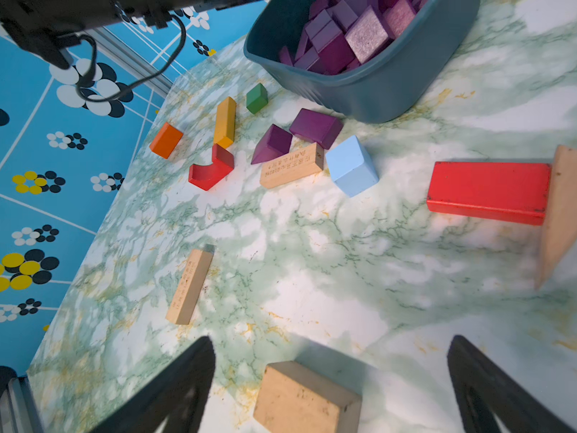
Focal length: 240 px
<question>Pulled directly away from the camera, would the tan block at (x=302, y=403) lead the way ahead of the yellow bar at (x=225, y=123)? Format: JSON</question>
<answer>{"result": "no"}</answer>
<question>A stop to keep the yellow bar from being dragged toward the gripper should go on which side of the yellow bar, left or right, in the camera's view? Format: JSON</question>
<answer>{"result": "right"}</answer>
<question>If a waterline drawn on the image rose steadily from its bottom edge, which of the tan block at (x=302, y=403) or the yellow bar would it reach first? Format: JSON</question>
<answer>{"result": "the tan block"}</answer>
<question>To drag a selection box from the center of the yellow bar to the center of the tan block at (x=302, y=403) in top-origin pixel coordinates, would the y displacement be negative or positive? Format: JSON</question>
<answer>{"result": "positive"}</answer>
